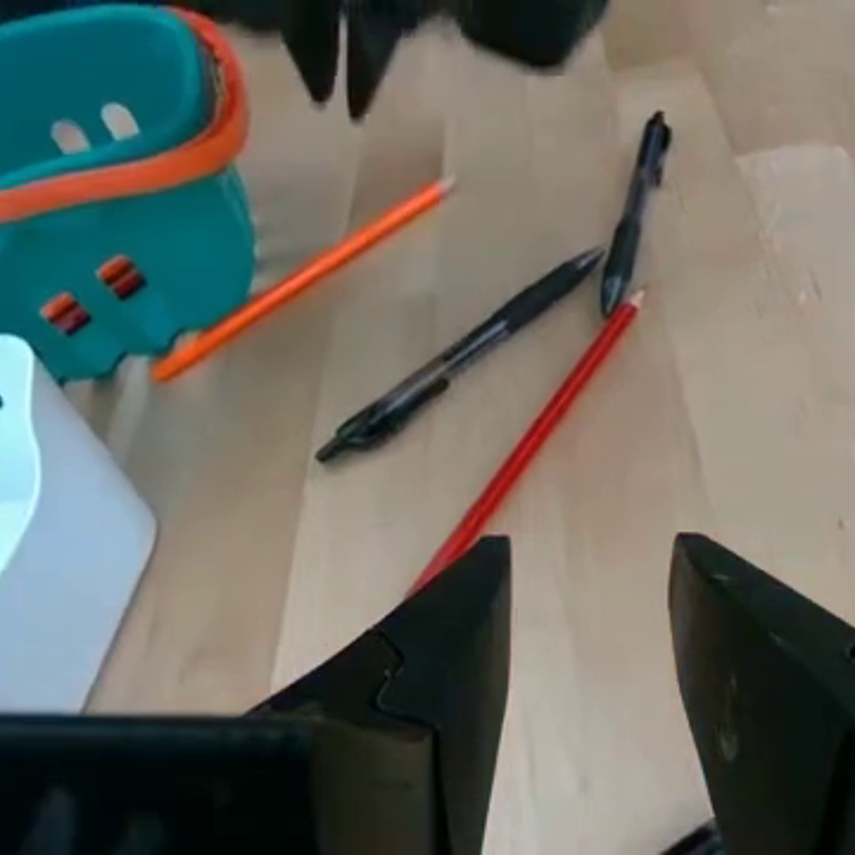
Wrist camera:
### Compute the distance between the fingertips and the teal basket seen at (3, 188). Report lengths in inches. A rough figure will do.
10 inches.

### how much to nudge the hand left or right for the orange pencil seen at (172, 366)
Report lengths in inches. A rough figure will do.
Roughly 6 inches to the left for the orange pencil seen at (172, 366).

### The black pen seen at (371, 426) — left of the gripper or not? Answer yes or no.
yes

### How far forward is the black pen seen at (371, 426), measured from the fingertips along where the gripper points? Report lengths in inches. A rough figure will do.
7 inches along the approach axis.

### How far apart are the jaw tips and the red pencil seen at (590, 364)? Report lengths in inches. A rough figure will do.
roughly 7 inches

